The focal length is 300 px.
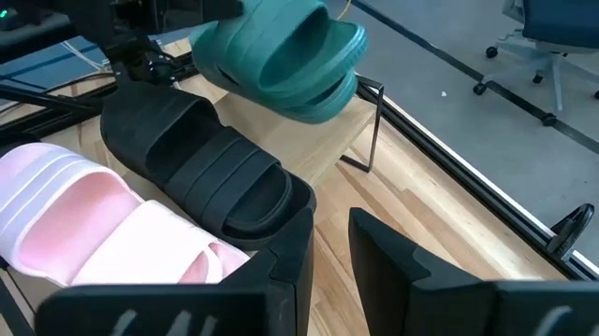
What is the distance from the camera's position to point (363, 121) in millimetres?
388

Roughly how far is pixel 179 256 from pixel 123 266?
4.3cm

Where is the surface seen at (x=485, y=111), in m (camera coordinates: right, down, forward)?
(1.044, -0.342, 1.767)

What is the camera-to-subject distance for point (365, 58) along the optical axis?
86.38 inches

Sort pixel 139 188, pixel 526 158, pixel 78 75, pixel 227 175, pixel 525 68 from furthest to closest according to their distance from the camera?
1. pixel 525 68
2. pixel 526 158
3. pixel 78 75
4. pixel 139 188
5. pixel 227 175

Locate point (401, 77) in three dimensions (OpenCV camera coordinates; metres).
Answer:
(0.631, -0.614, 2.023)

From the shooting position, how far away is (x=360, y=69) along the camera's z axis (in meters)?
2.12

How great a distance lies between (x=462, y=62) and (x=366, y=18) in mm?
914

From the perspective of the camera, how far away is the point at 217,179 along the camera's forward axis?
283 millimetres

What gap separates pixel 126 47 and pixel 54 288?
1.548 ft

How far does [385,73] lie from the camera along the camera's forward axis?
6.754 feet

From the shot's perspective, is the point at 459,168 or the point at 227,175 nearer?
the point at 227,175

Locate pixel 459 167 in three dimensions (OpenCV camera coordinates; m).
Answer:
(0.247, -0.005, 0.491)

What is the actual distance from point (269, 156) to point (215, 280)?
12.3cm

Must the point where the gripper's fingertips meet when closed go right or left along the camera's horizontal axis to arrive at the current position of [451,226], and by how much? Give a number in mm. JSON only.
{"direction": "right", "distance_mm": 203}

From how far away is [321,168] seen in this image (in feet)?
1.14

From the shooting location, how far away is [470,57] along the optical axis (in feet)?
6.85

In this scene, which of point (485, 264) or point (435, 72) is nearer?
point (485, 264)

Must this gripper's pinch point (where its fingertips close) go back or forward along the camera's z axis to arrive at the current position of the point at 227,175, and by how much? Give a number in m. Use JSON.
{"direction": "forward", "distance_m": 0.177}

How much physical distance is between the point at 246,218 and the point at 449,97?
6.267 feet

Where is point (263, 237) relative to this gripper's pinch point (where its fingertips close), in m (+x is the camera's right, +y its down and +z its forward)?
(-0.049, 0.043, 0.166)

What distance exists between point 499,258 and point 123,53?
2.561ft

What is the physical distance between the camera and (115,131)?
0.978ft

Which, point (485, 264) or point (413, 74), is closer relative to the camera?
point (485, 264)

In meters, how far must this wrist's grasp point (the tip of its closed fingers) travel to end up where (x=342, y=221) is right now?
0.37

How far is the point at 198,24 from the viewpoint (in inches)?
9.31

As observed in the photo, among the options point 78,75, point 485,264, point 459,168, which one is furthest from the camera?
point 78,75
